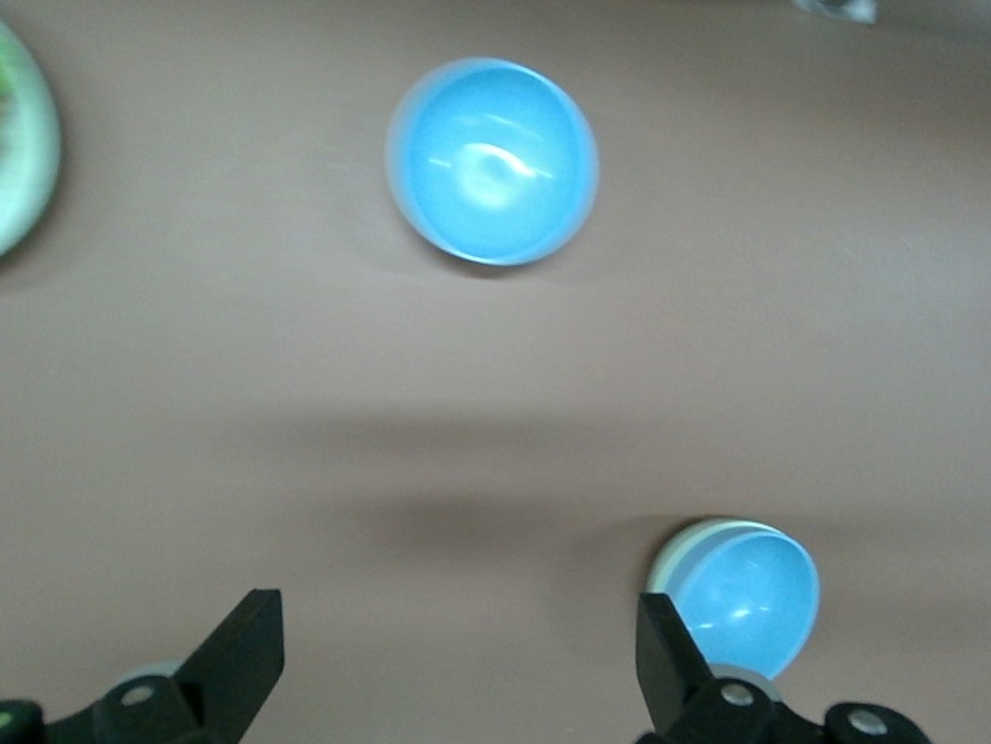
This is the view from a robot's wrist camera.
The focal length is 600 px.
Query: Estimate the left/right move needed to align the gripper with the green plate located at [28, 120]. Use inches. Return JSON. Count right as positive.
Result: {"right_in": -12.0}
Query: distance from fingertips to the blue bowl located at [490, 158]? Use inches. Return JSON.
Result: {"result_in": 14.1}
Query: How far must you still advance to be level with the green plate located at [28, 120]? Use inches. Return JSON.
Result: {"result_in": 9.9}
Query: To center the gripper's aim on the green plate located at [28, 120], which vertical direction in the camera picture? Return JSON.
Result: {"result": "up"}
